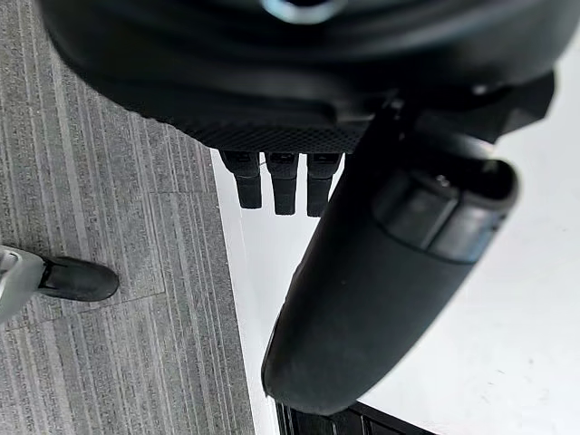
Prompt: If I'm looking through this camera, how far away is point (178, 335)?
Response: 585 mm

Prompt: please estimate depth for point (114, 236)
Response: 528 mm

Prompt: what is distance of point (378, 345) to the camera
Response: 53 mm

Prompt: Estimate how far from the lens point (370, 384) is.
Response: 61 mm

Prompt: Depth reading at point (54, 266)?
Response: 452 mm

